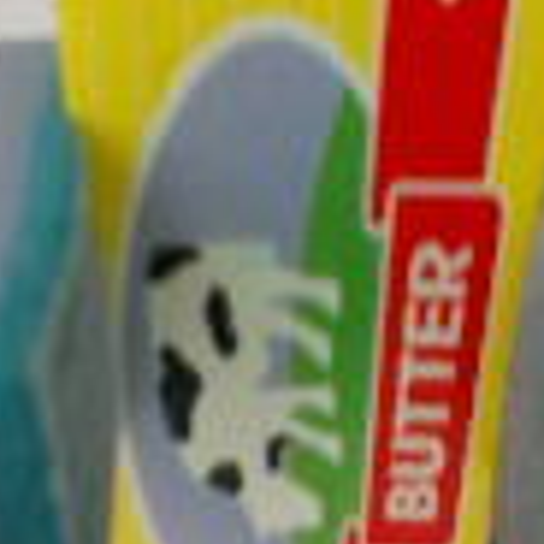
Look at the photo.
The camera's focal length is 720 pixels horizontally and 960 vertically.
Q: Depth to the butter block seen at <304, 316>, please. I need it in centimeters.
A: 7.4 cm.
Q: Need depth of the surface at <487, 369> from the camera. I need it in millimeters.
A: 77 mm.
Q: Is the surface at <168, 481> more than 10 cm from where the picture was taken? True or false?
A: False.
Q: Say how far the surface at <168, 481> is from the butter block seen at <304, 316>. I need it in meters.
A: 0.022 m.
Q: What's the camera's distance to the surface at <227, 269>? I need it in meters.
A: 0.072 m.
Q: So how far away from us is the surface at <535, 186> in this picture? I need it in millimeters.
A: 70 mm.
